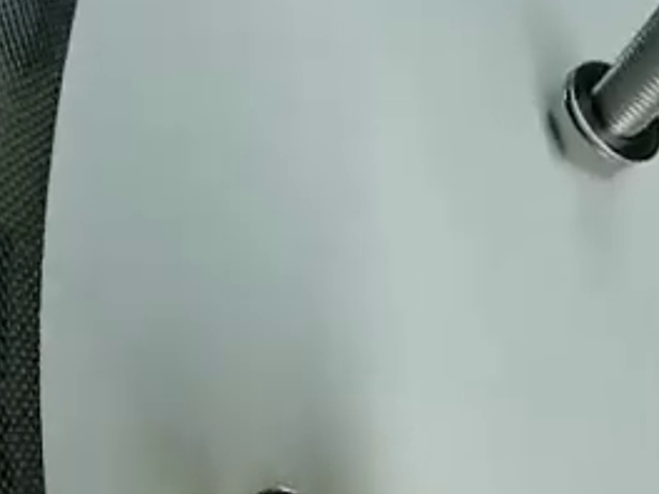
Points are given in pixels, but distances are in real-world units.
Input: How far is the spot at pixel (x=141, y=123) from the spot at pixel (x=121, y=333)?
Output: Just about 64mm.
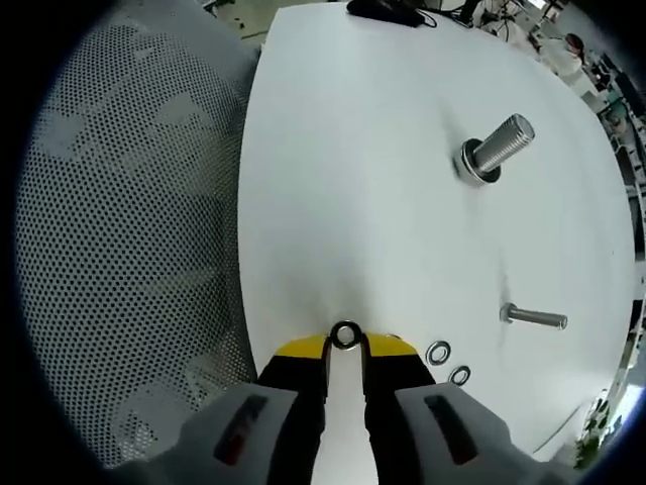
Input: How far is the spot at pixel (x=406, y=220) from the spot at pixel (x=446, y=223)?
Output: Just about 30mm.
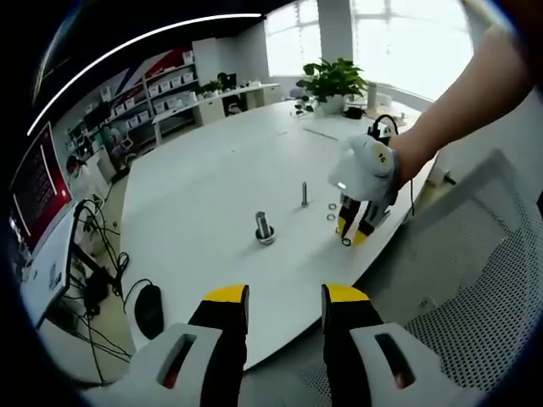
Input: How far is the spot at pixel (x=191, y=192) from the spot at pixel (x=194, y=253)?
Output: Just about 223mm.
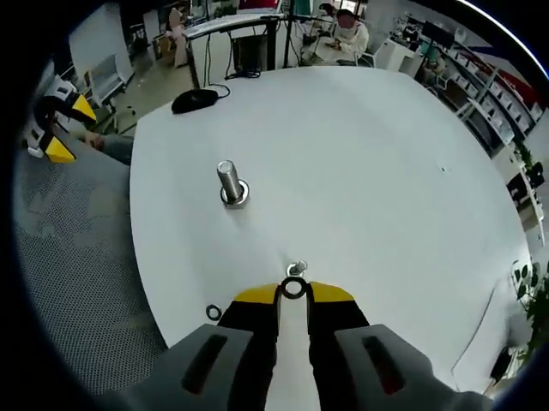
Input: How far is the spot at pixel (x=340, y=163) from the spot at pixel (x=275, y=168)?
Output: Just about 101mm.
